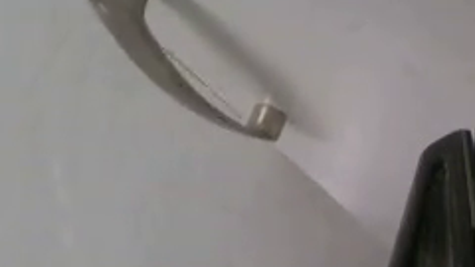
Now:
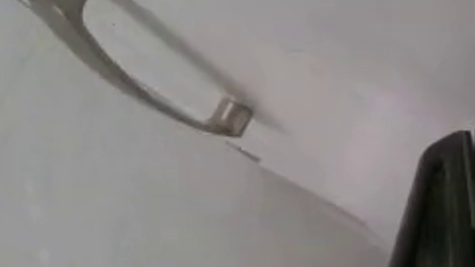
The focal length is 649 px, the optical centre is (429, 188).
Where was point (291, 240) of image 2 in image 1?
[311, 231]
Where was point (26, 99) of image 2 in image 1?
[57, 86]
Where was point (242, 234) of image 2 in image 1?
[263, 223]
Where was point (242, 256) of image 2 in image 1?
[262, 245]
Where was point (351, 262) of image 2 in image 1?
[369, 254]
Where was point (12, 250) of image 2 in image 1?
[37, 232]
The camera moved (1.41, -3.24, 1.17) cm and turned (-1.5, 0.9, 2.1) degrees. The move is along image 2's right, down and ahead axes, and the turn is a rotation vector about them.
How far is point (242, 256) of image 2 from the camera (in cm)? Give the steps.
Same point in image 1: (262, 245)
Lens distortion: small
Corrected for the turn = (262, 245) rotated by (1.5, -0.9, -2.1) degrees = (253, 234)
Shift in y = 234 - 256 = -22 px
Pixels from centre = 234 - 188 = 46 px
Depth = (focal length * move down - pixels from centre * move ahead) / shift = (649 * (-3.24) - 46 * 1.17) / (-22) = (-2102.76 - 53.82) / (-22) = -2156.58 / (-22) = 98.0 cm
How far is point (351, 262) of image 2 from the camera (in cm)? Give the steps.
Same point in image 1: (369, 254)
Lens distortion: small
Corrected for the turn = (369, 254) rotated by (1.5, -0.9, -2.1) degrees = (361, 239)
Shift in y = 239 - 262 = -23 px
Pixels from centre = 239 - 188 = 51 px
Depth = (focal length * move down - pixels from centre * move ahead) / shift = (649 * (-3.24) - 51 * 1.17) / (-23) = (-2102.76 - 59.67) / (-23) = -2162.43 / (-23) = 94.0 cm
